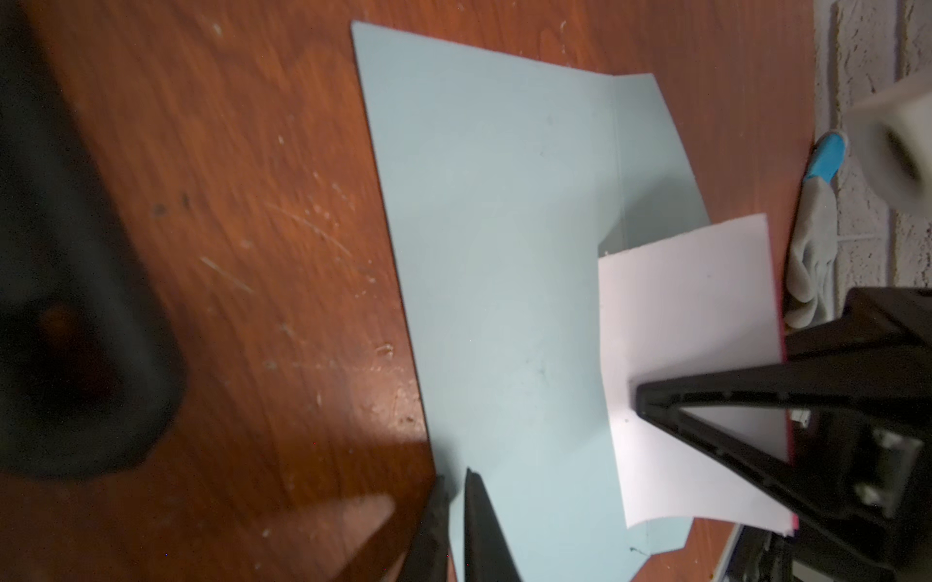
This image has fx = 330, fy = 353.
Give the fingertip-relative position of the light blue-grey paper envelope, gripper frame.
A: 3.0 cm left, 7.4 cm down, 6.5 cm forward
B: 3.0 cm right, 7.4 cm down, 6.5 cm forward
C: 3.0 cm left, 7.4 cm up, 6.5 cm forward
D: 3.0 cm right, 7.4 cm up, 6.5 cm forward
D
